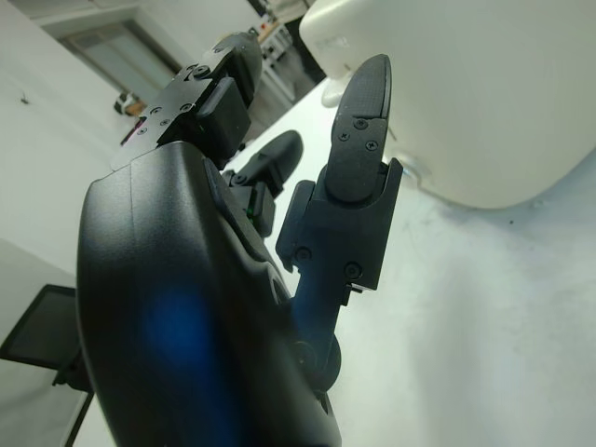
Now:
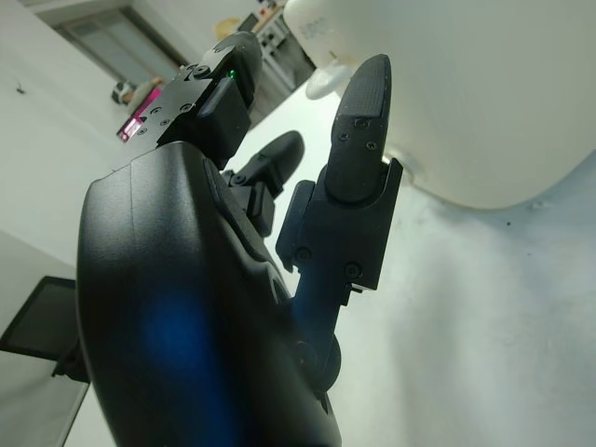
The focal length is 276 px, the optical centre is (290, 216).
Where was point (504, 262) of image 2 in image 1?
[508, 257]
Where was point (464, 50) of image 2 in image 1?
[468, 63]
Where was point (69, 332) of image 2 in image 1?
[70, 341]
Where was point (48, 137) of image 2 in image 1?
[52, 147]
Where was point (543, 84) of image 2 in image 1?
[540, 92]
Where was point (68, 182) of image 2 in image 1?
[70, 191]
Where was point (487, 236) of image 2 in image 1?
[491, 234]
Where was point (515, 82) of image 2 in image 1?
[514, 91]
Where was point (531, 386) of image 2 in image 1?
[537, 370]
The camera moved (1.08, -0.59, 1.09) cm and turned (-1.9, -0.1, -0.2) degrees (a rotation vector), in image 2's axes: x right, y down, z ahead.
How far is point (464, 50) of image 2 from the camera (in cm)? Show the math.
Match in image 1: (468, 63)
Lens distortion: small
With the camera's turn undone = (468, 63) rotated by (1.9, 0.1, 0.2) degrees = (473, 51)
Disparity in x = 473 - 464 = 9 px, too small to triangulate
Depth ~ 11.7 cm
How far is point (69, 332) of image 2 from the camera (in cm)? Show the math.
Match in image 1: (70, 341)
Lens distortion: small
With the camera's turn undone = (70, 341) rotated by (1.9, 0.1, 0.2) degrees = (73, 329)
Disparity in x = 73 - 69 = 4 px, too small to triangulate
Depth ~ 119.6 cm
